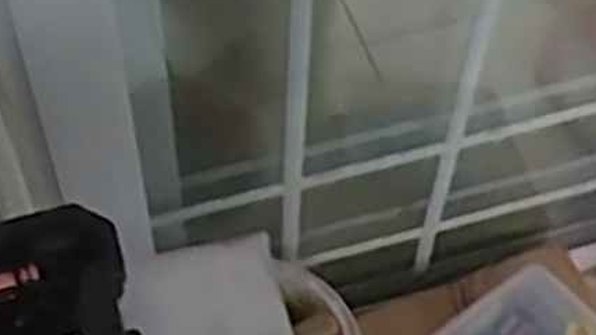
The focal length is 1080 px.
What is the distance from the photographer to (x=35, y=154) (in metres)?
0.849

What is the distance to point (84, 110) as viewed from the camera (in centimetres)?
108.6

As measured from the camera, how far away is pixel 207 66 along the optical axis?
4.895 feet

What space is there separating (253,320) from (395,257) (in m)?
0.864

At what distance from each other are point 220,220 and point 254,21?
54.4 centimetres

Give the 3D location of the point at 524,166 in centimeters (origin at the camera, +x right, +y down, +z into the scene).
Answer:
(25.7, -0.2, 126.6)

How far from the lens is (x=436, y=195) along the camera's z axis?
119.6 cm

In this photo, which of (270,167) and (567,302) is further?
(567,302)

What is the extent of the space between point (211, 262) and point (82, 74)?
595 mm

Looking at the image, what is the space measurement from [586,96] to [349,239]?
0.295 m

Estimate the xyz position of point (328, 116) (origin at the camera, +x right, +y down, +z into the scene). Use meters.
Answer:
(0.039, -0.067, 1.422)

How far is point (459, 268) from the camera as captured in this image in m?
1.354

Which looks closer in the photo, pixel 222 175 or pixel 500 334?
pixel 222 175

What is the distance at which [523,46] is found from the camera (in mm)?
1508

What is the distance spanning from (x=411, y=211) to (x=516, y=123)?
0.539 feet

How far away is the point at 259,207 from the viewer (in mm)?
1047

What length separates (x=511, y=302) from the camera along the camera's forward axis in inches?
48.83

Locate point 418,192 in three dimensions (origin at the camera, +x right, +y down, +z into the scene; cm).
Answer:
(13.3, 2.8, 122.0)

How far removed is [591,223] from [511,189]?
0.178 metres

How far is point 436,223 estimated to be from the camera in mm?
1209

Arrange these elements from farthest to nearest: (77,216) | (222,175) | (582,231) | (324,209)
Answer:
(582,231), (324,209), (222,175), (77,216)

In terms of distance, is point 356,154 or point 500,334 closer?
point 356,154

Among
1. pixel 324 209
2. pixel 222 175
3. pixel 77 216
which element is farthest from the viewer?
pixel 324 209
